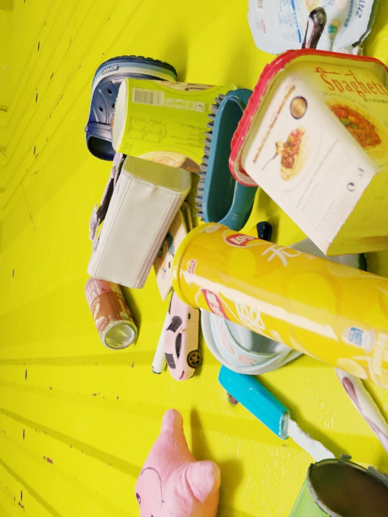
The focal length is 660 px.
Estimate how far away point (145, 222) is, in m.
0.824
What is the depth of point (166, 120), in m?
0.678
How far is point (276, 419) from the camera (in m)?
0.606
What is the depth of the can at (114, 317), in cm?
105.2
